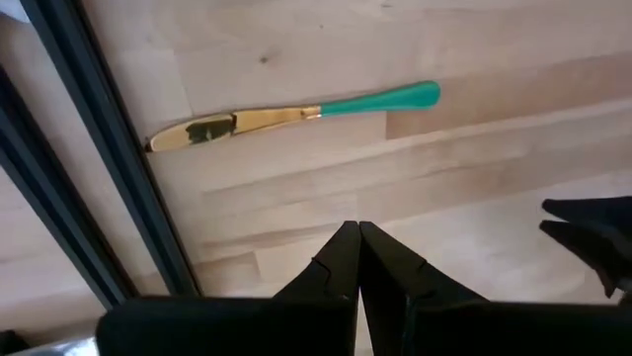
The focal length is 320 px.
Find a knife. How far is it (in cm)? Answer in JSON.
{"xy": [286, 113], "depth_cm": 24.2}
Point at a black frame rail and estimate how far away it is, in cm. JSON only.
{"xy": [126, 170], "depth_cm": 22.2}
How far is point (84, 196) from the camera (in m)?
0.240
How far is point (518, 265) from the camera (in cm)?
43.2
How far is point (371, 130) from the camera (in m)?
0.270
